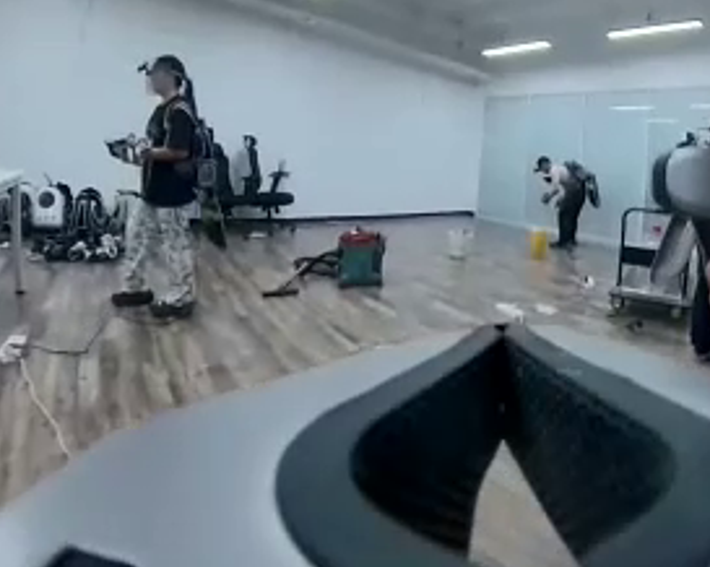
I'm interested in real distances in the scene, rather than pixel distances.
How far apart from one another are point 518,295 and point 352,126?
12.646 feet

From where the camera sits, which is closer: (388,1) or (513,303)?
(513,303)

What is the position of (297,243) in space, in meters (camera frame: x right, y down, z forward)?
(-0.672, -0.454, 4.846)

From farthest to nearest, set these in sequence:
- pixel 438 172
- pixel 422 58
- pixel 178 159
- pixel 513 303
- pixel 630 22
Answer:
pixel 438 172
pixel 422 58
pixel 630 22
pixel 513 303
pixel 178 159

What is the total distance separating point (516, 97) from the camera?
5908 millimetres

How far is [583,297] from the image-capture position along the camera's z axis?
9.950ft

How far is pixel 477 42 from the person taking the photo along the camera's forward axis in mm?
5631

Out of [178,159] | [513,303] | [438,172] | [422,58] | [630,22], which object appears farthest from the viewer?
[438,172]

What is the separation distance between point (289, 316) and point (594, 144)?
497.0 cm

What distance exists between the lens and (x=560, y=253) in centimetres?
450.2

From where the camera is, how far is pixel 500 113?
6.235m

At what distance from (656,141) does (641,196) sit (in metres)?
0.846

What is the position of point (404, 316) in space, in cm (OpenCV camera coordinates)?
(33.7, 23.3, 288.7)

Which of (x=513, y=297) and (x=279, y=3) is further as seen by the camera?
(x=279, y=3)

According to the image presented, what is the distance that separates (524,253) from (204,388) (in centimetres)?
378.0

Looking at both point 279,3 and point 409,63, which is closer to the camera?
point 279,3

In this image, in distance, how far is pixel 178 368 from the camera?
2.142m

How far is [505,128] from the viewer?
243.86 inches

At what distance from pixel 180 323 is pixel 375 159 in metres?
4.344

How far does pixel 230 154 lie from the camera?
516.4 cm

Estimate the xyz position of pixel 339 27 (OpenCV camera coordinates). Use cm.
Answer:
(-41.9, -341.9, 476.5)

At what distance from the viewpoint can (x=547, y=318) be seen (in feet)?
8.864

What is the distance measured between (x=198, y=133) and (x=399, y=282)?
2.052 m
